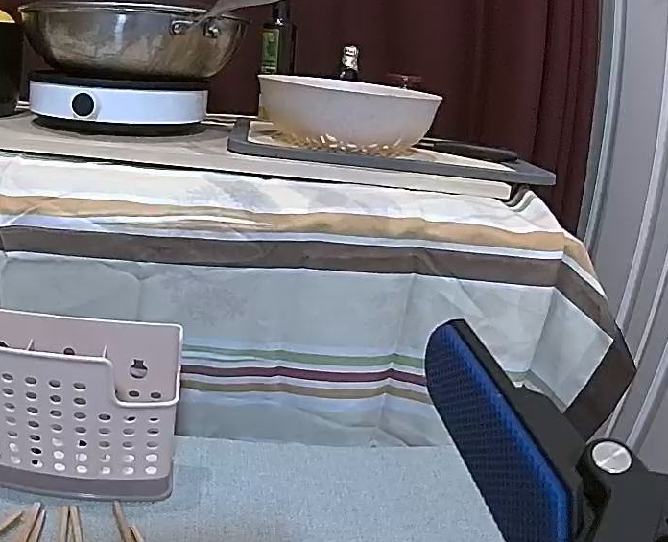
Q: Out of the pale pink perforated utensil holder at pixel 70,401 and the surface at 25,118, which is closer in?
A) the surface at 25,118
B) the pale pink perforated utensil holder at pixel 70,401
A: B)
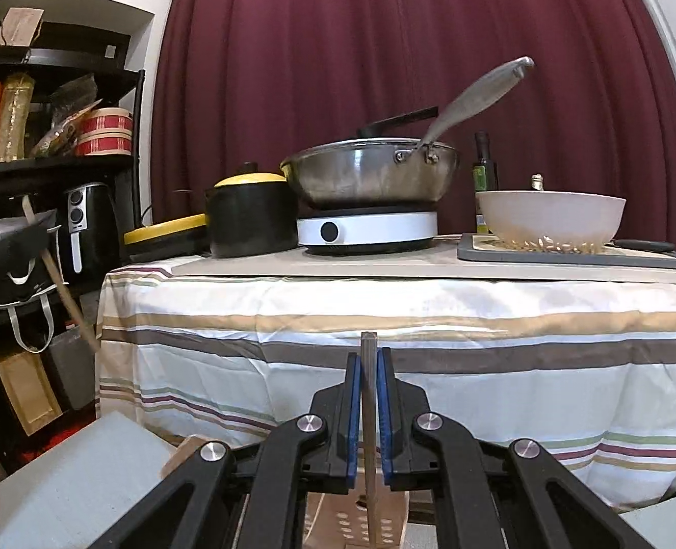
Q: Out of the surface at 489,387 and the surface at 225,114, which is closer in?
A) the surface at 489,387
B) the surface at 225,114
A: A)
